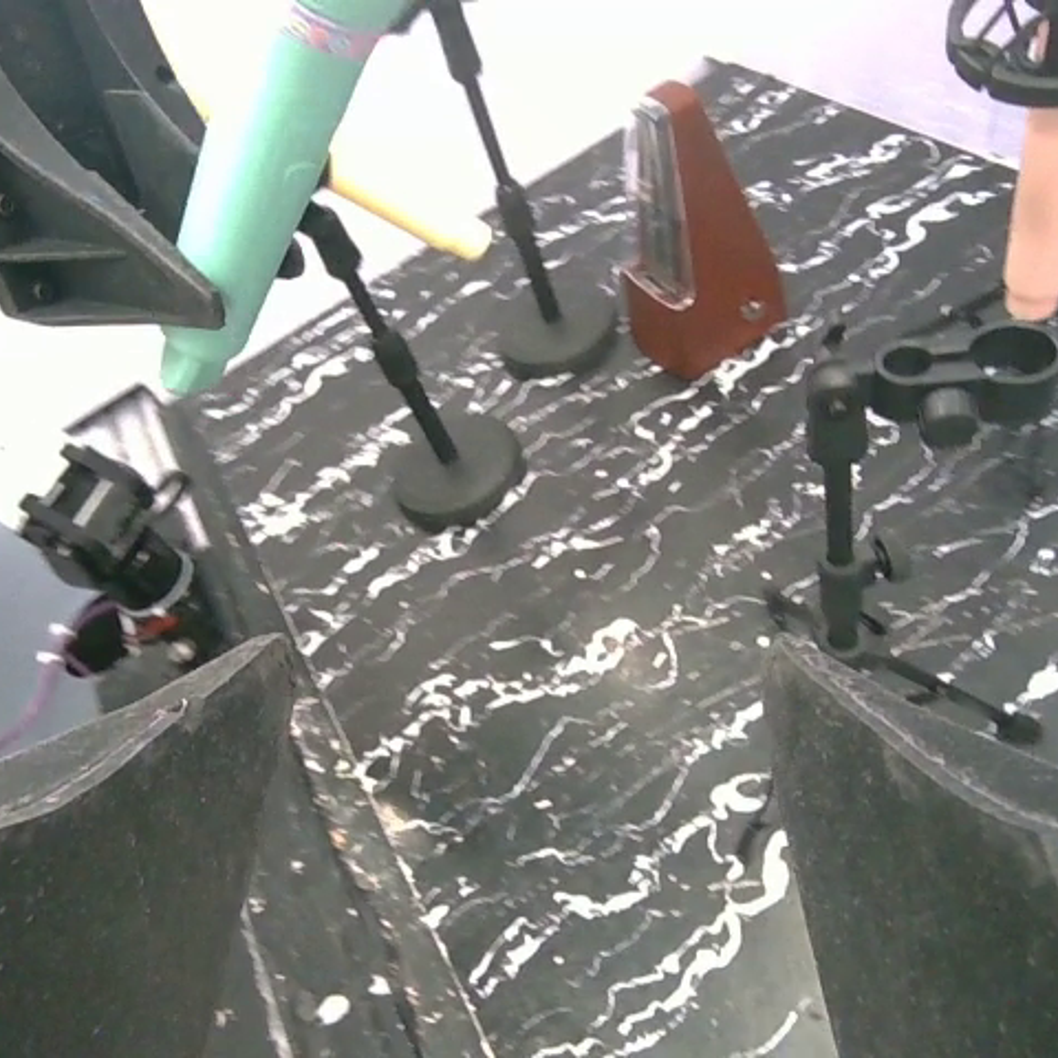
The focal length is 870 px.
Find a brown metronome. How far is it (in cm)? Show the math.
Pixel: (697, 232)
Edge pixels: (629, 135), (731, 355)
Span in pixels = sqrt((731 - 629)^2 + (355 - 135)^2) = 242 px
Real span: about 18.1 cm
Depth = focal length * real span / span in pixels = 870 * 18.1 / 242 = 65.1 cm
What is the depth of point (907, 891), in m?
0.090
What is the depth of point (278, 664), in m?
0.143
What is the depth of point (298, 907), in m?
0.523
